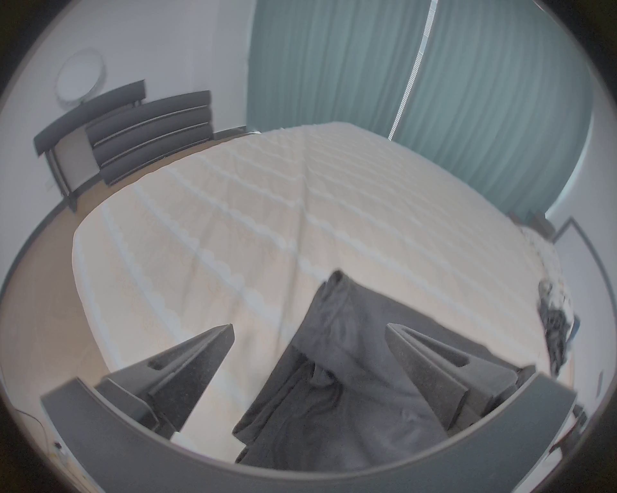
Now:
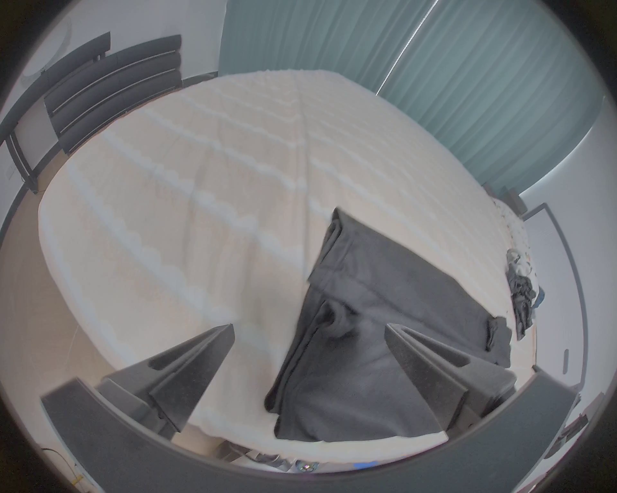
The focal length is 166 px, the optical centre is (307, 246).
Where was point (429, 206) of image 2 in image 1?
[439, 252]
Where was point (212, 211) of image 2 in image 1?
[209, 269]
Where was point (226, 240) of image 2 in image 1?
[217, 295]
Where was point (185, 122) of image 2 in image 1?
[201, 183]
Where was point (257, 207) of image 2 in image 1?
[248, 266]
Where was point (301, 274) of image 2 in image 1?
[277, 333]
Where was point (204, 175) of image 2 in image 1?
[208, 235]
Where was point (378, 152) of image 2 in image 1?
[383, 201]
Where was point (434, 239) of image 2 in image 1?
[444, 289]
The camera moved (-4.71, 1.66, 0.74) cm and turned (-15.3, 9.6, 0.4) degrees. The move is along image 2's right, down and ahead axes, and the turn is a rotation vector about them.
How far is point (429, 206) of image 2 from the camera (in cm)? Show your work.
Match in image 1: (439, 252)
Lens distortion: too large to triangulate
Depth by eye ~ 30.0 cm
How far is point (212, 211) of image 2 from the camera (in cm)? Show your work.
Match in image 1: (209, 269)
Lens distortion: too large to triangulate
Depth by eye ~ 14.7 cm
